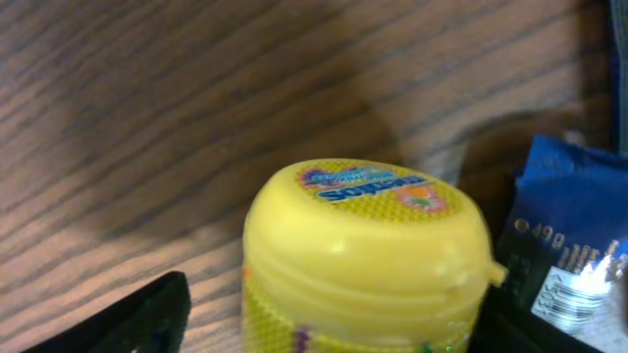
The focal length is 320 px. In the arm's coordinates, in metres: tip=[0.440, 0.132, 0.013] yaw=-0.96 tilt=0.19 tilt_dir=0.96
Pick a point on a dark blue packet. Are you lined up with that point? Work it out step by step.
Dark blue packet: pixel (563, 241)
Spot straight below the gripper: (318, 255)
Gap right in the image ≈ 0.064 m
Gap up in the image ≈ 0.021 m
Image right, in the arm's axes = (cos(yaw), sin(yaw)) = (cos(-0.96), sin(-0.96)) = (0.574, -0.819)
Image up, in the arm's axes = (-sin(yaw), cos(yaw)) = (0.819, 0.574)
Move = gap right × image right + gap up × image up = 0.064 × (0.574, -0.819) + 0.021 × (0.819, 0.574) = (0.054, -0.040) m
Target = tip + move = (0.440, 0.132) + (0.054, -0.040) = (0.494, 0.092) m
Length of the move = √(0.054² + (-0.040)²) = 0.067 m
Lined up (within 0.02 m)? 0.067 ≥ 0.02, so no
